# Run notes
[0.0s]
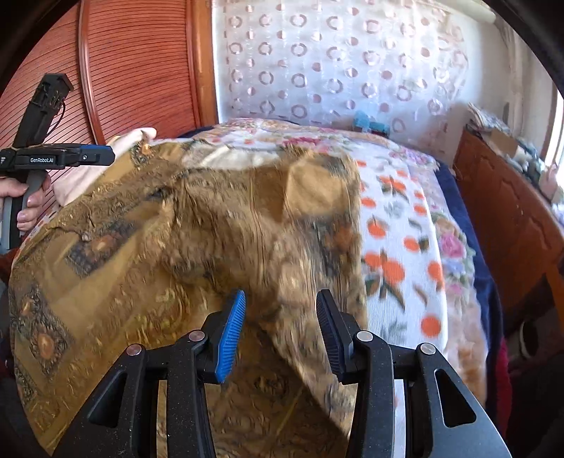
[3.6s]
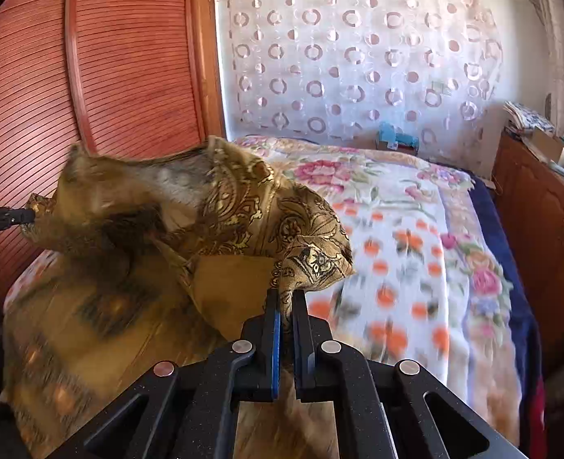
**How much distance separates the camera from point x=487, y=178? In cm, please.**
I'd say 153 centimetres.

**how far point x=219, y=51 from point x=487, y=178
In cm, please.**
Looks like 253 centimetres.

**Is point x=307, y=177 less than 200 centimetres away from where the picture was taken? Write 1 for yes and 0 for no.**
1

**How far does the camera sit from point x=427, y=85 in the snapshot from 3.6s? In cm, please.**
Somewhere near 142 centimetres.

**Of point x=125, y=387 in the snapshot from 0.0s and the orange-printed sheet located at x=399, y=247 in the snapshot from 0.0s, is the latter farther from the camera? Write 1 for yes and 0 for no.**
1

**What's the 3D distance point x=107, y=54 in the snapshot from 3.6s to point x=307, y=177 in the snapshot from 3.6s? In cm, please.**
approx 99 centimetres

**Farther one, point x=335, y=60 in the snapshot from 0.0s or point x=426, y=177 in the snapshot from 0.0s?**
Point x=335, y=60 in the snapshot from 0.0s.

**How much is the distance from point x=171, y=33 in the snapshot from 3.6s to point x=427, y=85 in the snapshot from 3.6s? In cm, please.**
About 167 centimetres, straight-line.

